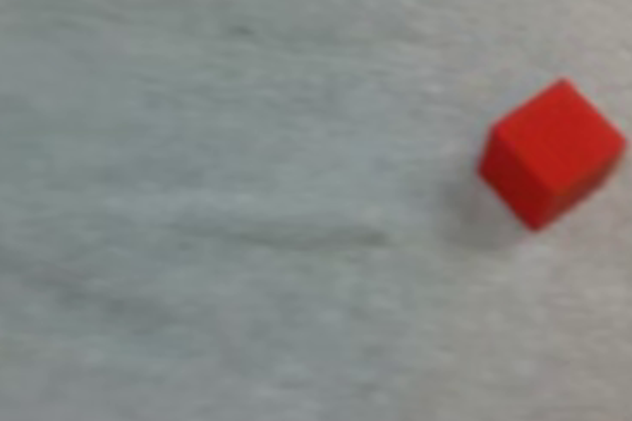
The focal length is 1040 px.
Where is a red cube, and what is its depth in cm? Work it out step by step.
Position in the image: (552, 152)
Edges: (499, 195), (596, 111)
Apparent size = sqrt((596 - 499)^2 + (195 - 111)^2) = 128 px
Physical size: about 5.2 cm
Depth = focal length * physical size / apparent size = 1040 * 5.2 / 128 = 42.2 cm
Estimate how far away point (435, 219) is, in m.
0.455
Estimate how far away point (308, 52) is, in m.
0.495
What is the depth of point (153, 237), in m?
0.456
